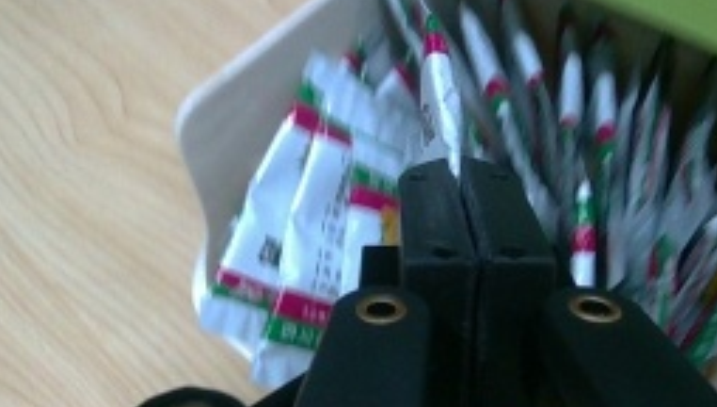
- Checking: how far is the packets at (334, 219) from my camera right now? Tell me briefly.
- I'd say 16.7 centimeters.
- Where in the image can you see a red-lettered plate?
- I can't find the red-lettered plate in this picture.
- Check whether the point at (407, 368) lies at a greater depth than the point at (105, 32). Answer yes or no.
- No.
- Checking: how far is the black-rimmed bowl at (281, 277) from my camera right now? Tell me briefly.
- I can't see the black-rimmed bowl here.
